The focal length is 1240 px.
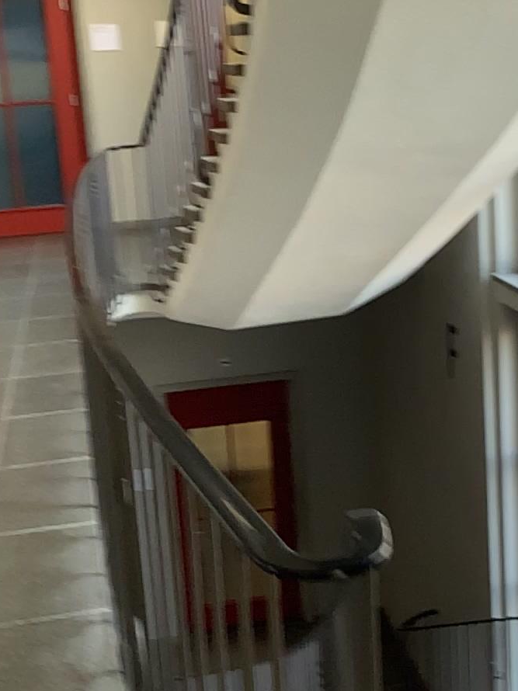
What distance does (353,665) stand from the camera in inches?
64.7

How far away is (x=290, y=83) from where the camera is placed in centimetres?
467

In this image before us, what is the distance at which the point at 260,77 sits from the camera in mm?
4701

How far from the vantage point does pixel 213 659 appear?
1.90m
